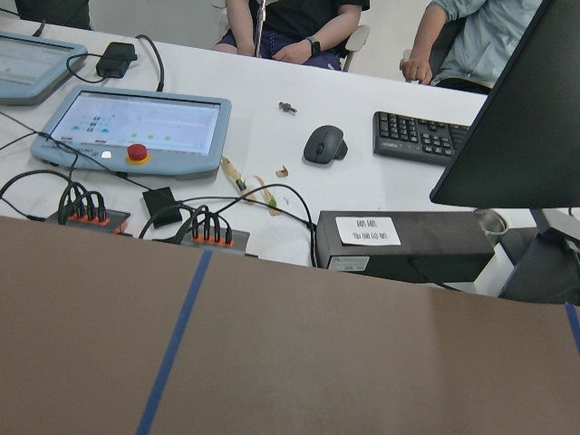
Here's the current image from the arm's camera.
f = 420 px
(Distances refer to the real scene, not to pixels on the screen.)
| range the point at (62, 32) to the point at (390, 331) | 1.01 metres |
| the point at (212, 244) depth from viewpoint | 0.56 metres |
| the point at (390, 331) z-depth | 0.42 metres |
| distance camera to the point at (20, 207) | 0.61 metres |
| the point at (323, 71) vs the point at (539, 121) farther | the point at (323, 71) |
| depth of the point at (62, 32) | 0.98 metres |
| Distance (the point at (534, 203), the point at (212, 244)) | 0.41 metres |
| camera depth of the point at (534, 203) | 0.52 metres |
